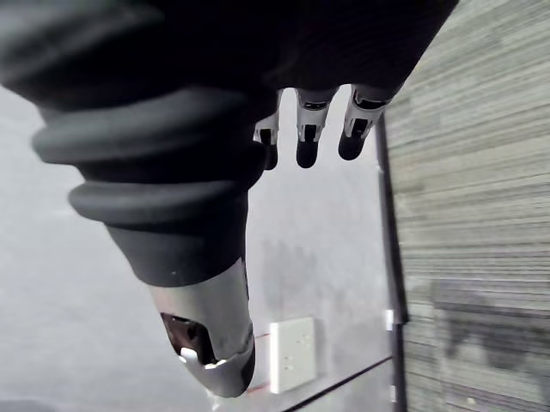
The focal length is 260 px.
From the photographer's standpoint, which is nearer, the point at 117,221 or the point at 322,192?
the point at 117,221

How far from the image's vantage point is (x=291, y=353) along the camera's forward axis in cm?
34.3

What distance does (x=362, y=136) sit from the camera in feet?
0.499

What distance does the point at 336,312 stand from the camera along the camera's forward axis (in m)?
0.432

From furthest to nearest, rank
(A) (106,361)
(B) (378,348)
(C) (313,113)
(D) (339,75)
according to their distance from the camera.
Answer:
(B) (378,348)
(A) (106,361)
(C) (313,113)
(D) (339,75)

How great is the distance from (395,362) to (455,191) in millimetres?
383

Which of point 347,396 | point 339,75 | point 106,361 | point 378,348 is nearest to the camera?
point 339,75

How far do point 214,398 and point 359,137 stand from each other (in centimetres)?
27.4

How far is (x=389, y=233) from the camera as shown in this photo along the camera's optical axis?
626mm

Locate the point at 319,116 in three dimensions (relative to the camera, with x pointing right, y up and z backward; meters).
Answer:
(0.028, 0.056, -0.146)

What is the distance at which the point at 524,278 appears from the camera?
454mm

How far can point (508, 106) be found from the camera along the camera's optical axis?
50.2 cm

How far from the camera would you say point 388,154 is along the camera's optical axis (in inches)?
26.28

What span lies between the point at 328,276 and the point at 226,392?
1.247ft

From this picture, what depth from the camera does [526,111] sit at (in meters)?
0.481

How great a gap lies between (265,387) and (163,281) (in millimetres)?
314

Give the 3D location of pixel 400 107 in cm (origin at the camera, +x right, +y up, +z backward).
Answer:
(33.4, 27.6, -66.0)

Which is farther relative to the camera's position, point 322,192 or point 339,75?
point 322,192

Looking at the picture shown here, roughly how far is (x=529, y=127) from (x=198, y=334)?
67.8 cm

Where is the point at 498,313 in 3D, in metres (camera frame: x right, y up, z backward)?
(0.422, -0.181, -0.473)

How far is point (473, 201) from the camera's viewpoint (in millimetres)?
524

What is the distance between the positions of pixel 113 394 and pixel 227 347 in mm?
198

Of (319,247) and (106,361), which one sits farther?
(319,247)
